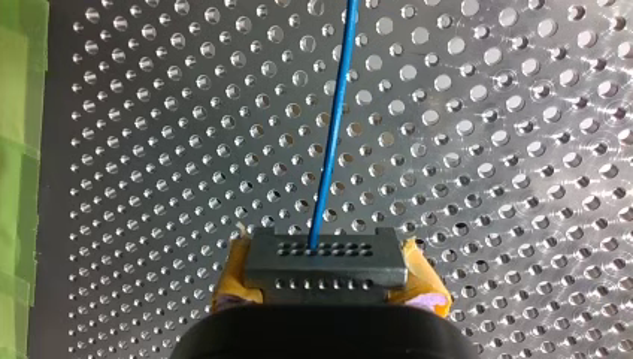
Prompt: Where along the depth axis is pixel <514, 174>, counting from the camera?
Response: 26 cm.

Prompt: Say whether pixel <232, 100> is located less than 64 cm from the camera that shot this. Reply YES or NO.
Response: YES.

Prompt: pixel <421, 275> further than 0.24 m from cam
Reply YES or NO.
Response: NO.

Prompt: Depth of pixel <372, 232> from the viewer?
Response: 30 cm.

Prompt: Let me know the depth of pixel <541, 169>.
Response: 26 cm.

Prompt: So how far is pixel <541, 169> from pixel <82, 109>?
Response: 30 cm.

